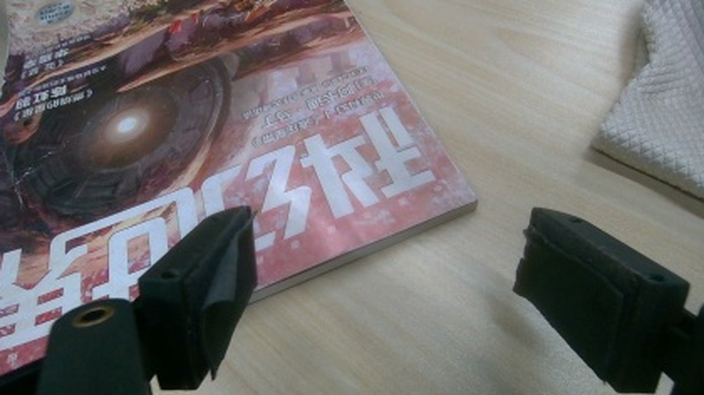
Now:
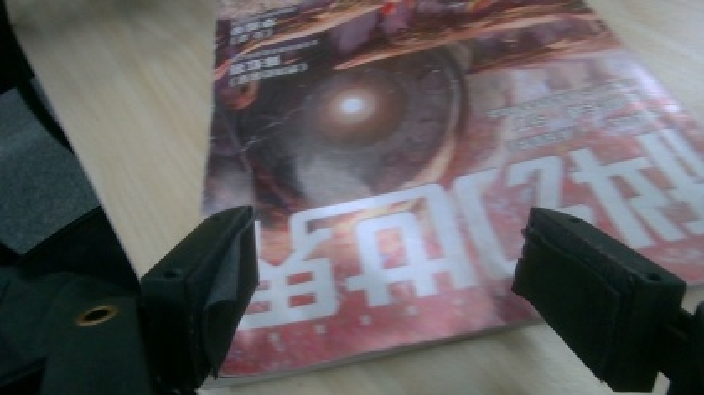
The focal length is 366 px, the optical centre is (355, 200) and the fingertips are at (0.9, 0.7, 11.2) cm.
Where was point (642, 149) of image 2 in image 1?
[362, 128]
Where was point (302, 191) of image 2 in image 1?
[67, 214]
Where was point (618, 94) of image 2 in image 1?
[353, 81]
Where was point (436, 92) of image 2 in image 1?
[203, 102]
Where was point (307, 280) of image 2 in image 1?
[56, 296]
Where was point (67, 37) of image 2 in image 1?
out of view
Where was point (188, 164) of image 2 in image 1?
out of view
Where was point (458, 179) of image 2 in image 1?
[206, 180]
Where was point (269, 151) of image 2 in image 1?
[41, 180]
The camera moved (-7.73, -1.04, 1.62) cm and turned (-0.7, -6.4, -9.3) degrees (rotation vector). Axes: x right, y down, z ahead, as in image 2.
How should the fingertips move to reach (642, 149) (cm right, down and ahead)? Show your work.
In image 1: (362, 128)
Lens distortion: small
With the camera's turn undone = (362, 128) rotated by (0.7, 6.4, 9.3) degrees = (415, 128)
Disparity in x = 415 - 642 = -227 px
Pixels from centre = 415 - 355 = 60 px
Depth = (focal length × move right - pixels from centre × move ahead) / disparity = (366 × (-7.73) - 60 × 1.62) / (-227) = (-2829.18 - 97.2) / (-227) = -2926.38 / (-227) = 12.9 cm
Right of the camera ≈ 10.3 cm
Down from the camera ≈ -1.8 cm
From the fingertips = (right, down, depth) - fingertips = (10.3, -1.8, 12.9) - (0.9, 0.7, 11.2) = (9.4, -2.5, 1.7) cm
Between the fingers? no
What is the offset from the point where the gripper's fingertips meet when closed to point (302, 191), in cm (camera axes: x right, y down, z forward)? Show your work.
In image 1: (67, 214)
Lens distortion: small
With the camera's turn undone = (67, 214) rotated by (0.7, 6.4, 9.3) degrees = (130, 169)
Disparity in x = 130 - 302 = -172 px
Pixels from centre = 130 - 355 = -225 px
Depth = (focal length × move right - pixels from centre × move ahead) / disparity = (366 × (-7.73) - (-225) × 1.62) / (-172) = (-2829.18 - (-364.5)) / (-172) = -2464.68 / (-172) = 14.3 cm
Right of the camera = (x - centre x) × depth / focal length = (302 - 355) × 14.3 / 366 = -2.1 cm
Down from the camera = (y - centre y) × depth / focal length = (191 - 200) × 14.3 / 366 = -0.4 cm
From the fingertips = (right, down, depth) - fingertips = (-2.1, -0.4, 14.3) - (0.9, 0.7, 11.2) = (-3.0, -1.1, 3.1) cm
Between the fingers? no
